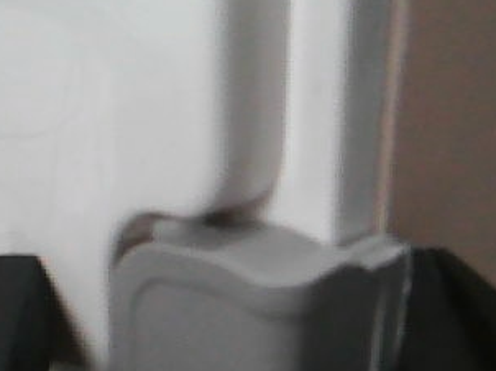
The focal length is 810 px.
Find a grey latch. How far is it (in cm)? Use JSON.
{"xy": [257, 332], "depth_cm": 7.9}
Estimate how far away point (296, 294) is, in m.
0.077
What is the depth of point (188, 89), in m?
0.083
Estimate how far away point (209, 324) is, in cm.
8.4
